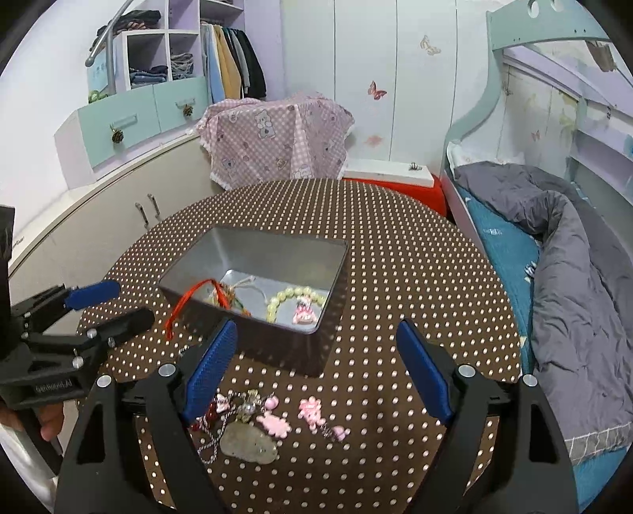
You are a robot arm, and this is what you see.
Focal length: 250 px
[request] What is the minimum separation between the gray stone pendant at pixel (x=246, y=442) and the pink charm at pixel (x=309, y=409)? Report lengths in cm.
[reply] 2.6
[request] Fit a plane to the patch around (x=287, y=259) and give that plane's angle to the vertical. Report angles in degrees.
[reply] 1
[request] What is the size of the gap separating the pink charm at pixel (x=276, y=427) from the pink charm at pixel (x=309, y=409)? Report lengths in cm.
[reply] 1.1
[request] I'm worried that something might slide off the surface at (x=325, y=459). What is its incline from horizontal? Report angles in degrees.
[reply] 0
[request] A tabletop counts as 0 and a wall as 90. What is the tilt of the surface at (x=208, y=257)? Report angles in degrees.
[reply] 90
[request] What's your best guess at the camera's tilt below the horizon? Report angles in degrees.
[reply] 40
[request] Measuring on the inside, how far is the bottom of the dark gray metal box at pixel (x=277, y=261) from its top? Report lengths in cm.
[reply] 6.4
